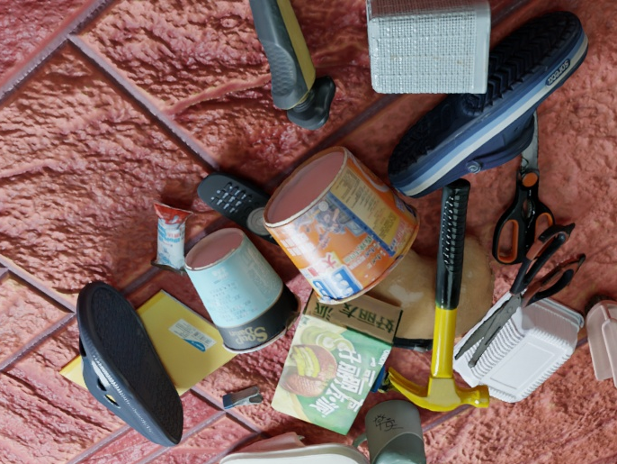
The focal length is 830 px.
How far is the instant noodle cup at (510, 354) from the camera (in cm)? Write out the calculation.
Endpoints: (554, 300), (469, 385)
Physical size: about 16.7 cm
Size in the image = sqrt((554 - 469)^2 + (385 - 300)^2) = 120 px
Depth = focal length * physical size / size in the image = 830 * 16.7 / 120 = 115.5 cm
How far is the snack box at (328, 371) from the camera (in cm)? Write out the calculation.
Endpoints: (366, 295), (318, 426)
Physical size: about 17.9 cm
Size in the image = sqrt((366 - 318)^2 + (426 - 295)^2) = 140 px
Depth = focal length * physical size / size in the image = 830 * 17.9 / 140 = 106.1 cm
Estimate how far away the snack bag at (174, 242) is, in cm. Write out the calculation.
Endpoints: (173, 207), (167, 269)
Physical size: about 7.3 cm
Size in the image = sqrt((173 - 167)^2 + (269 - 207)^2) = 62 px
Depth = focal length * physical size / size in the image = 830 * 7.3 / 62 = 97.7 cm
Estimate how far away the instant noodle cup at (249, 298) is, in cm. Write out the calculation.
Endpoints: (215, 231), (272, 343)
Physical size: about 14.9 cm
Size in the image = sqrt((272 - 215)^2 + (343 - 231)^2) = 126 px
Depth = focal length * physical size / size in the image = 830 * 14.9 / 126 = 98.2 cm
